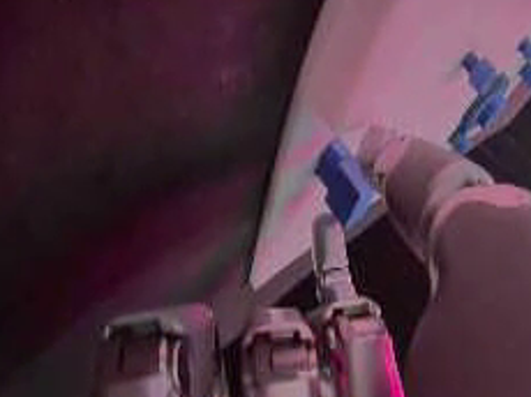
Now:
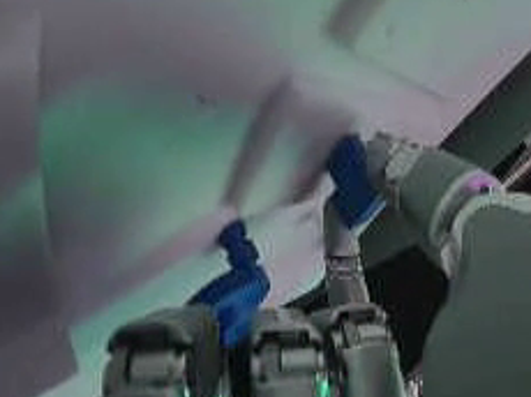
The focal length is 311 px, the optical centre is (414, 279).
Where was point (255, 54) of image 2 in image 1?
out of view
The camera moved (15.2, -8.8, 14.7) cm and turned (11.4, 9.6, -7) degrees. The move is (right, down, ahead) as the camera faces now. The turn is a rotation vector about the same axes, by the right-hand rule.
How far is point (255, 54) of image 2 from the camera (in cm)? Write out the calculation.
Match in image 1: out of view, so can't triangulate
Estimated depth: about 6.6 cm
